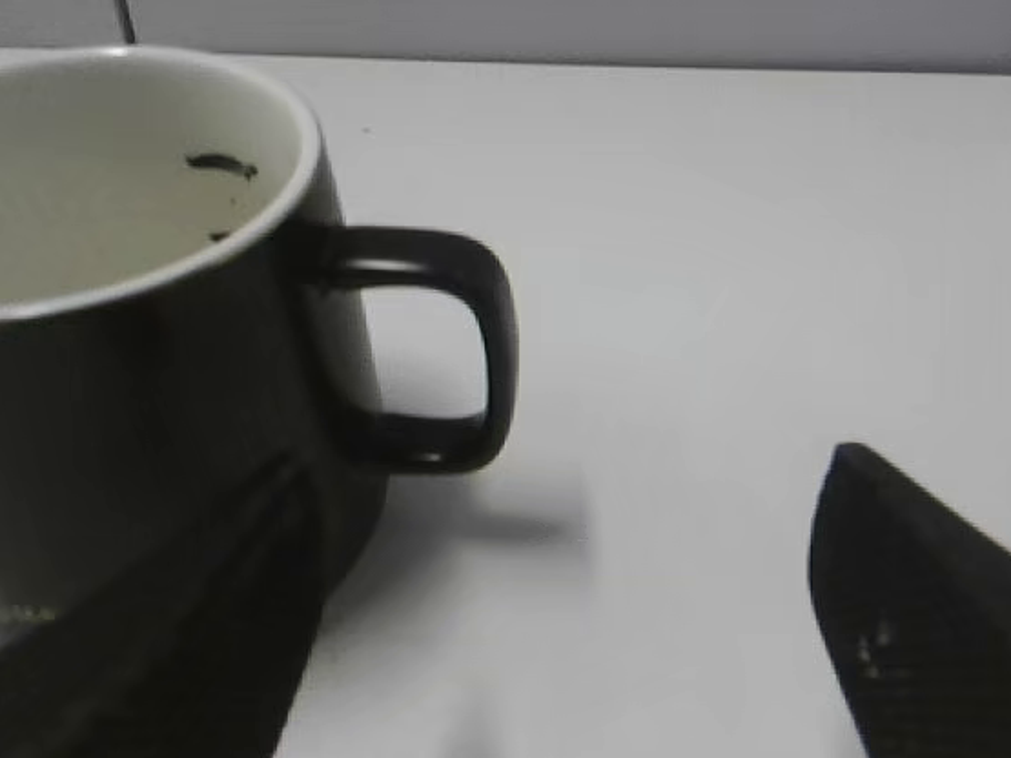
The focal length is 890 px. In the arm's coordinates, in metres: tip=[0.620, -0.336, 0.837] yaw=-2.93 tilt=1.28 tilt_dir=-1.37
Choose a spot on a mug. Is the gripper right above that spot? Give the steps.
Mug: at (144, 392)
Spot straight below the gripper: (560, 736)
Gap right in the image ≈ -0.060 m
Gap up in the image ≈ 0.016 m
Image right, in the arm's axes = (cos(yaw), sin(yaw)) = (cos(-2.93), sin(-2.93)) = (-0.978, -0.210)
Image up, in the arm's axes = (-sin(yaw), cos(yaw)) = (0.210, -0.978)
Move = gap right × image right + gap up × image up = -0.060 × (-0.978, -0.210) + 0.016 × (0.210, -0.978) = (0.062, -0.003) m
Target = tip + move = (0.620, -0.336) + (0.062, -0.003) = (0.682, -0.339) m
Length of the move = √(0.062² + (-0.003)²) = 0.062 m
Lined up (within 0.02 m)? 0.062 ≥ 0.02, so no
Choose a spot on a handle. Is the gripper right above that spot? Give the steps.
Handle: at (436, 345)
Spot straight below the gripper: (560, 736)
Gap right in the image ≈ -0.032 m
Gap up in the image ≈ 0.100 m
Image right, in the arm's axes = (cos(yaw), sin(yaw)) = (cos(-2.93), sin(-2.93)) = (-0.978, -0.210)
Image up, in the arm's axes = (-sin(yaw), cos(yaw)) = (0.210, -0.978)
Move = gap right × image right + gap up × image up = -0.032 × (-0.978, -0.210) + 0.100 × (0.210, -0.978) = (0.052, -0.091) m
Target = tip + move = (0.620, -0.336) + (0.052, -0.091) = (0.672, -0.427) m
Length of the move = √(0.052² + (-0.091)²) = 0.105 m
Lined up (within 0.02 m)? 0.105 ≥ 0.02, so no
